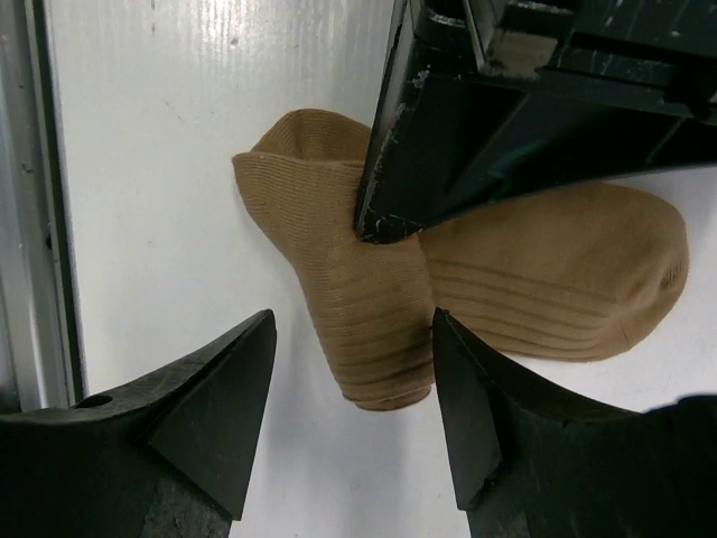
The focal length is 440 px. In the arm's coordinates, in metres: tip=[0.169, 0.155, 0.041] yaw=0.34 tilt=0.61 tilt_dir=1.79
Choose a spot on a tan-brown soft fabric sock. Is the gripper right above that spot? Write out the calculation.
Tan-brown soft fabric sock: pixel (366, 291)
Where the gripper would land: (352, 321)
Gap right in the image ≈ 0.006 m
Gap up in the image ≈ 0.010 m
Image right, in the arm's axes = (cos(yaw), sin(yaw)) = (cos(0.34), sin(0.34)) = (0.943, 0.333)
Image up, in the arm's axes = (-sin(yaw), cos(yaw)) = (-0.333, 0.943)
Move = gap right × image right + gap up × image up = 0.006 × (0.943, 0.333) + 0.010 × (-0.333, 0.943) = (0.002, 0.011) m
Goal = tip + move = (0.169, 0.155) + (0.002, 0.011) = (0.171, 0.166) m
Length of the move = √(0.002² + 0.011²) = 0.011 m
Lined up (within 0.02 m)? 0.011 < 0.02, so yes
